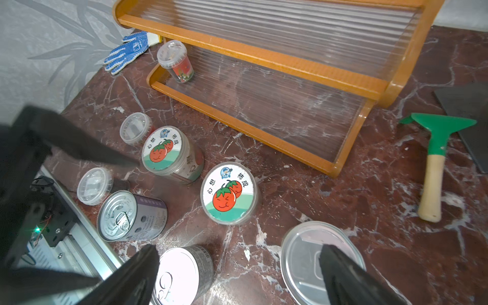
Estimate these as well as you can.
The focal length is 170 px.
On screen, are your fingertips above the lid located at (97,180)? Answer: no
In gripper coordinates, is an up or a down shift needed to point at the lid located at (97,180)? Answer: down
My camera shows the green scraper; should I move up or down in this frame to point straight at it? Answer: up
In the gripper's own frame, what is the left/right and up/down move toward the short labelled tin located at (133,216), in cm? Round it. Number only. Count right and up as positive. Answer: (-17, -12)
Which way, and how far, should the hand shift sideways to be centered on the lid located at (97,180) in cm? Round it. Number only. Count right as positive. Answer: -28
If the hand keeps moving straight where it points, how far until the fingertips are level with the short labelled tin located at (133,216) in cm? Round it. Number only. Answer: 14
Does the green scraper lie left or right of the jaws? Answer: right
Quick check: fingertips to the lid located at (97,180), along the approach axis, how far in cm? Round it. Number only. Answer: 22
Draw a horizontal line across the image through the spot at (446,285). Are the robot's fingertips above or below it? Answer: above
